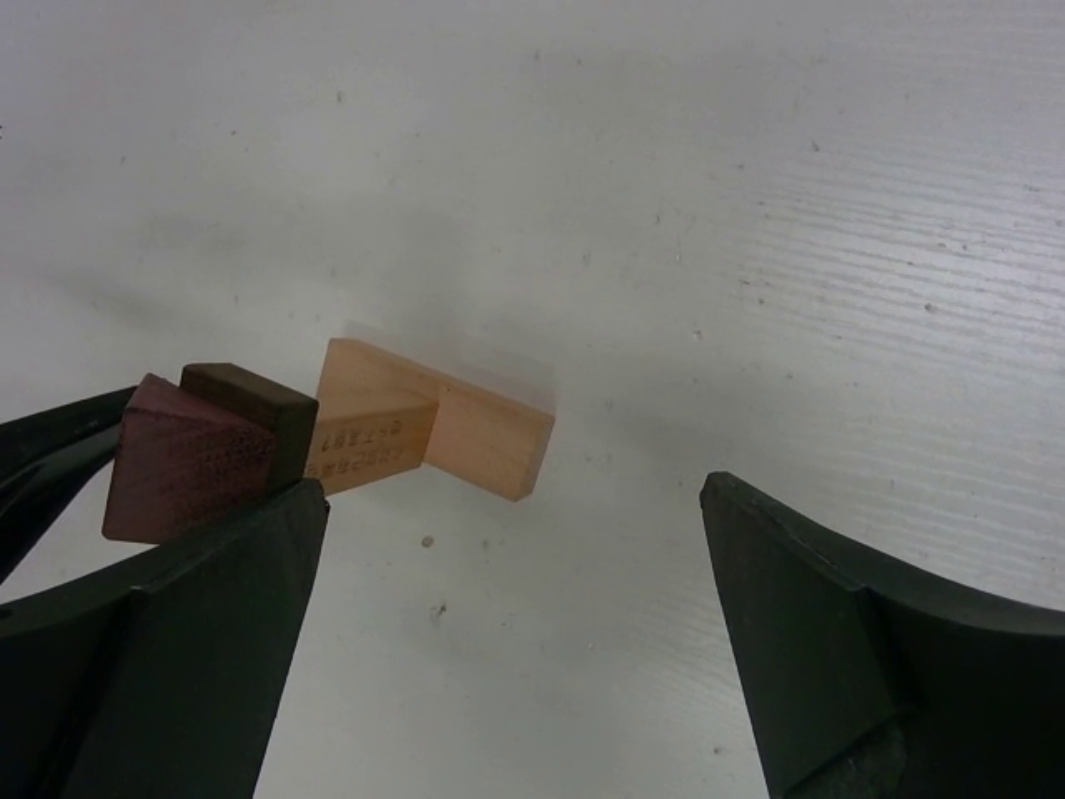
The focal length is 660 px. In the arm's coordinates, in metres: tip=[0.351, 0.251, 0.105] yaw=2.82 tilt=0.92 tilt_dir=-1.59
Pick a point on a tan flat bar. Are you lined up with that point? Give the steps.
Tan flat bar: pixel (491, 440)
Where the gripper would land, going straight down: (607, 457)
Offset right in the image ≈ -0.036 m
Offset up in the image ≈ 0.007 m
Image right, in the arm's axes = (cos(yaw), sin(yaw)) = (cos(2.82), sin(2.82)) = (-0.949, 0.316)
Image up, in the arm's axes = (-sin(yaw), cos(yaw)) = (-0.316, -0.949)
Move = offset right * image right + offset up * image up = -0.036 * (-0.949, 0.316) + 0.007 * (-0.316, -0.949) = (0.032, -0.018) m
New position = tip + move = (0.351, 0.251) + (0.032, -0.018) = (0.383, 0.233) m
Distance to move = sqrt(0.032^2 + (-0.018)^2) = 0.037 m
Lined up (within 0.02 m)? 0.037 >= 0.02, so no
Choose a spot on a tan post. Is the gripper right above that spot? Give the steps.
Tan post: pixel (375, 436)
Where the gripper would land, going straight down: (607, 457)
Offset right in the image ≈ -0.057 m
Offset up in the image ≈ 0.009 m
Image right, in the arm's axes = (cos(yaw), sin(yaw)) = (cos(2.82), sin(2.82)) = (-0.949, 0.316)
Image up, in the arm's axes = (-sin(yaw), cos(yaw)) = (-0.316, -0.949)
Move = offset right * image right + offset up * image up = -0.057 * (-0.949, 0.316) + 0.009 * (-0.316, -0.949) = (0.051, -0.027) m
New position = tip + move = (0.351, 0.251) + (0.051, -0.027) = (0.402, 0.224) m
Distance to move = sqrt(0.051^2 + (-0.027)^2) = 0.058 m
Lined up (within 0.02 m)? 0.058 >= 0.02, so no
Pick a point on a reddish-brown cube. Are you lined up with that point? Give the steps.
Reddish-brown cube: pixel (175, 465)
Where the gripper would land, going straight down: (607, 457)
Offset right in the image ≈ -0.059 m
Offset up in the image ≈ 0.008 m
Image right, in the arm's axes = (cos(yaw), sin(yaw)) = (cos(2.82), sin(2.82)) = (-0.949, 0.316)
Image up, in the arm's axes = (-sin(yaw), cos(yaw)) = (-0.316, -0.949)
Move = offset right * image right + offset up * image up = -0.059 * (-0.949, 0.316) + 0.008 * (-0.316, -0.949) = (0.053, -0.026) m
New position = tip + move = (0.351, 0.251) + (0.053, -0.026) = (0.404, 0.225) m
Distance to move = sqrt(0.053^2 + (-0.026)^2) = 0.059 m
Lined up (within 0.02 m)? 0.059 >= 0.02, so no
